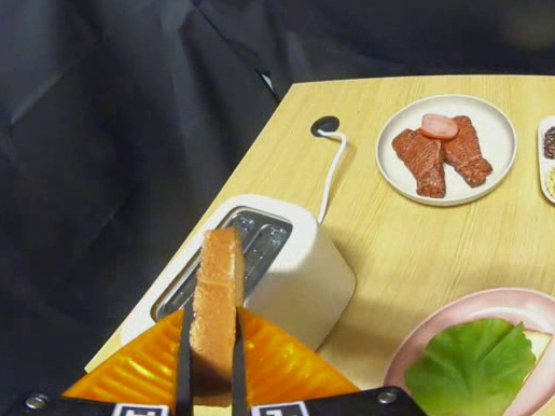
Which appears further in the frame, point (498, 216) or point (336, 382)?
point (498, 216)

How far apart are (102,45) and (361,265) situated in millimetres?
860

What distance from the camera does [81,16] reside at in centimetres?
68.1

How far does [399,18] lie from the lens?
62.3cm

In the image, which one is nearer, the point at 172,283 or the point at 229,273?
the point at 229,273

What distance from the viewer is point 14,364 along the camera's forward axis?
685 mm

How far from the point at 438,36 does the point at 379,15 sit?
141 mm

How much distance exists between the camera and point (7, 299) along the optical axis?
2.200 feet

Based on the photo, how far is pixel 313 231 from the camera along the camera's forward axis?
0.291m

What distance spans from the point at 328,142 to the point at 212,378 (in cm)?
54.9

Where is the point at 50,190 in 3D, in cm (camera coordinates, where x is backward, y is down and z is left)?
(-72.6, -3.7, 54.3)

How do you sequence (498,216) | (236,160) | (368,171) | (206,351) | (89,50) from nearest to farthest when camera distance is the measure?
(206,351) < (498,216) < (368,171) < (89,50) < (236,160)

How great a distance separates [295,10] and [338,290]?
0.794m

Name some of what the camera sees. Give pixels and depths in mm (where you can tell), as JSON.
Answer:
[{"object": "white plate", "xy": [499, 138], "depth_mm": 425}, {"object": "green leaf", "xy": [472, 375]}, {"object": "pink plate", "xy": [553, 321]}, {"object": "white toaster", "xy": [294, 273], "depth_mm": 281}, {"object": "wooden table", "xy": [451, 251], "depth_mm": 386}, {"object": "orange ribbed tray", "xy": [283, 370], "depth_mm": 98}]

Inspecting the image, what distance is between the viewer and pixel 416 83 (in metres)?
0.597

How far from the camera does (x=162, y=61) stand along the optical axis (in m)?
0.888

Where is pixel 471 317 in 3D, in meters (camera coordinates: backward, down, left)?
(-0.308, 0.132, -0.203)

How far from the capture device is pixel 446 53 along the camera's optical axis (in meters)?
0.631
